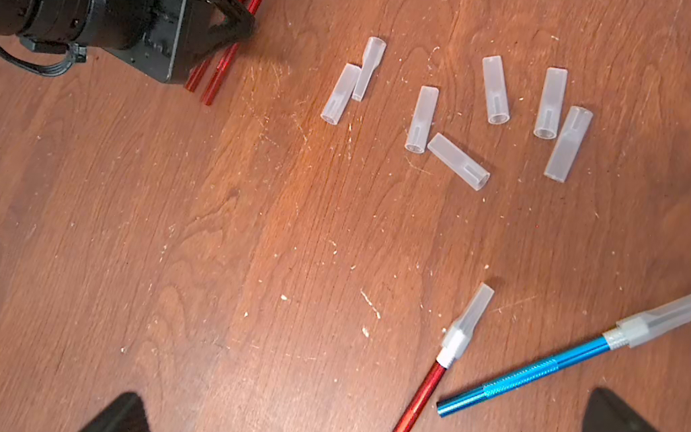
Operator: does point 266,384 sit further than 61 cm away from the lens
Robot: Nope
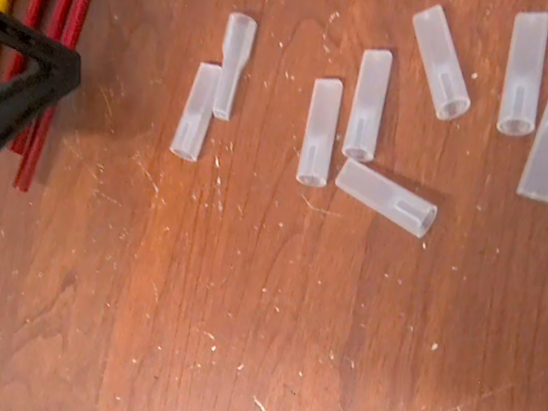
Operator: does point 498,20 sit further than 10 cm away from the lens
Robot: Yep
